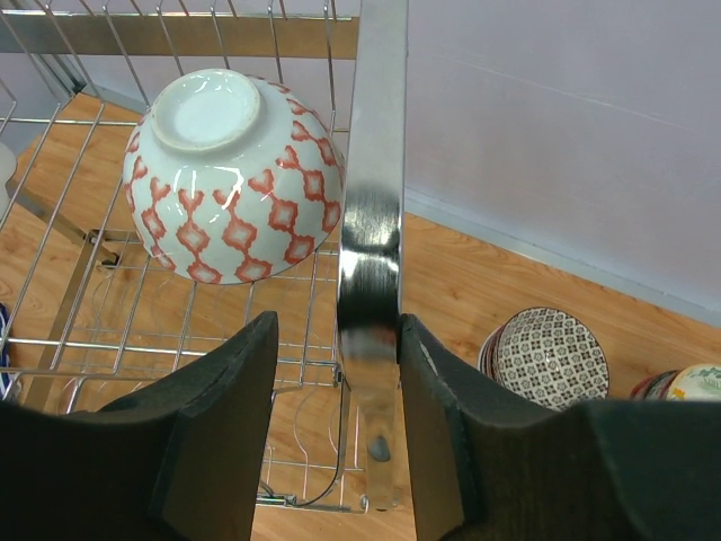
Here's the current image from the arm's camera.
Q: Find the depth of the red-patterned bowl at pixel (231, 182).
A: 183 millimeters, roughly.
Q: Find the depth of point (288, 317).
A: 564 millimeters, roughly.
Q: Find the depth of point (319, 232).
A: 216 millimeters, roughly.
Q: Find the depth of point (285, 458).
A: 494 millimeters, roughly.
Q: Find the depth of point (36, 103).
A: 738 millimeters, roughly.
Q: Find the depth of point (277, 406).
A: 518 millimeters, roughly.
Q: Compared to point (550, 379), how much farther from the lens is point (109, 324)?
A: Depth difference is 154 millimeters.
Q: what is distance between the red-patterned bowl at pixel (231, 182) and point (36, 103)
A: approx 781 millimeters
